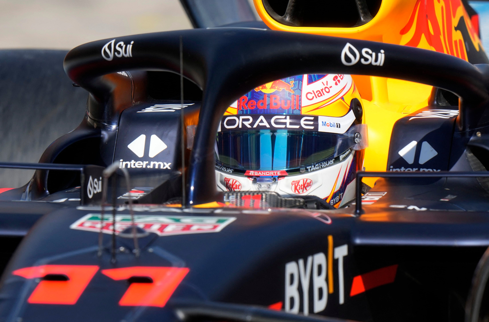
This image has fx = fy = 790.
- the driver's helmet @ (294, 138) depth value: 1.442 meters
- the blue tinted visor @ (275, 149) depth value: 1.440 meters
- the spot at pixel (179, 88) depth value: 1.723 meters
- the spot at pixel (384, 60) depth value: 1.132 meters
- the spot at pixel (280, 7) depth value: 1.780 meters
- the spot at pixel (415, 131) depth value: 1.501 meters
